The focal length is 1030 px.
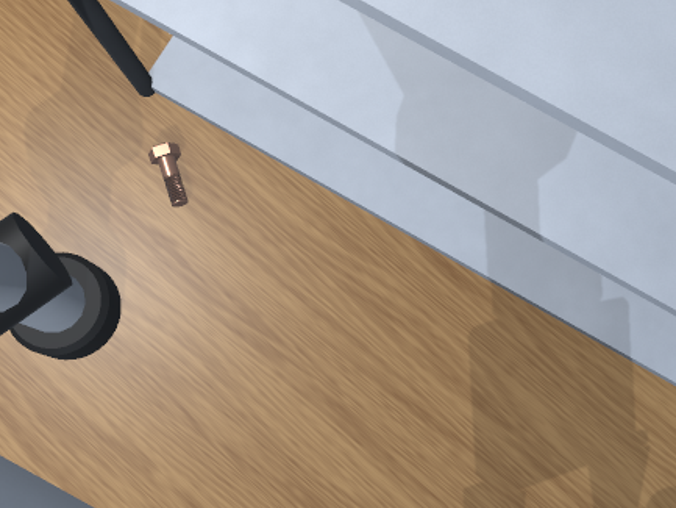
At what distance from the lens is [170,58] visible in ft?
2.431

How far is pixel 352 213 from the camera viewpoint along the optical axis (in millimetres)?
718

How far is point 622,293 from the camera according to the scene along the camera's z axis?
2.229 feet

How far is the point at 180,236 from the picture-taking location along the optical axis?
72.5cm

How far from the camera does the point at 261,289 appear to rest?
0.713m

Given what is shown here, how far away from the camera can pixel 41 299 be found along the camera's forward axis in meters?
0.596

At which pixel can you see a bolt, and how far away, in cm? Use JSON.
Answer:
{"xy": [169, 171], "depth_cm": 72.0}

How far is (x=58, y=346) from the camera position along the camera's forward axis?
68.0 cm

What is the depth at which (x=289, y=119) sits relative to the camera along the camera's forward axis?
72.5 cm
